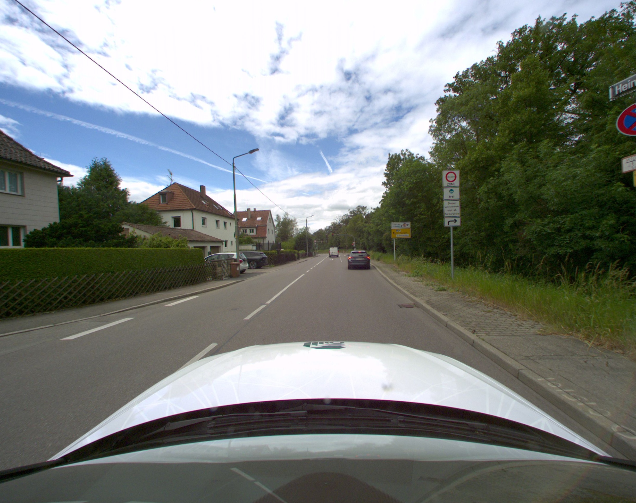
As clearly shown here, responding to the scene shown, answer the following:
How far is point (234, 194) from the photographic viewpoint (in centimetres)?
1638

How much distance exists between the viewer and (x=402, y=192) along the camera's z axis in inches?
922

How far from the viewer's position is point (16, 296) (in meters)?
6.56

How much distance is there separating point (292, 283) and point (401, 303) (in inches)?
236

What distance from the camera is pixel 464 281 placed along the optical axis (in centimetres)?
752

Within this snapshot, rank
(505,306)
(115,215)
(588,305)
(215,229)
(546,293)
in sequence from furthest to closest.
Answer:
(215,229) > (115,215) > (505,306) > (546,293) > (588,305)

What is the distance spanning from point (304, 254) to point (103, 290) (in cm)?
4268

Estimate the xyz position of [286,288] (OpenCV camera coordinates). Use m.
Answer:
(-1.35, 1.54, 10.69)

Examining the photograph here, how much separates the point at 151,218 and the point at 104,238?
12726mm

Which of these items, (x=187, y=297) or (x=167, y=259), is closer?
(x=187, y=297)

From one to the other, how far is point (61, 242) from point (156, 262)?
6037 millimetres

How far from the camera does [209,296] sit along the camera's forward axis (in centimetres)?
946

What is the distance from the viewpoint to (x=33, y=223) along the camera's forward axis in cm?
1393

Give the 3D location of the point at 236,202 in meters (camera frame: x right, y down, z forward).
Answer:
(-5.43, -3.21, 16.59)

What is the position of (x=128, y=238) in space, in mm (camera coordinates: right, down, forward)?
(-12891, -863, 17141)

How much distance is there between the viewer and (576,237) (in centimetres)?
992

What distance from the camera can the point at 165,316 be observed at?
6615mm

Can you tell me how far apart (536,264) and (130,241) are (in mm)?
23952

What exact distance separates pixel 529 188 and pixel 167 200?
34.4m

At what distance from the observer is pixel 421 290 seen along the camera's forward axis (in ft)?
28.7

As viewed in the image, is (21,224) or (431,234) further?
(431,234)

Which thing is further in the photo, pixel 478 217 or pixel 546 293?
pixel 478 217

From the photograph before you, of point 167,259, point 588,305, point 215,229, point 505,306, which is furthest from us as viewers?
point 215,229
